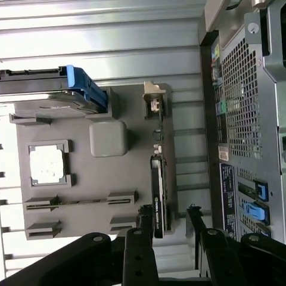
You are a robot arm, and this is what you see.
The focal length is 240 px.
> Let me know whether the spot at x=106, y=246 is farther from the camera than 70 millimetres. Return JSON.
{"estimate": true}
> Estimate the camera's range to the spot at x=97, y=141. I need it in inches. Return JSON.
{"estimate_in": 7.6}
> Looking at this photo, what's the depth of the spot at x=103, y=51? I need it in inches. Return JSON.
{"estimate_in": 13.2}
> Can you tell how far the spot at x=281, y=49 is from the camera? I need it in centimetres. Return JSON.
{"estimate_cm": 17.8}
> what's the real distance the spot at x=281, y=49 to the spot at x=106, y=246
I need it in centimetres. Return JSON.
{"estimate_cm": 18.8}
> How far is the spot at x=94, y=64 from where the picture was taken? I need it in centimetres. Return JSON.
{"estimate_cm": 33.7}
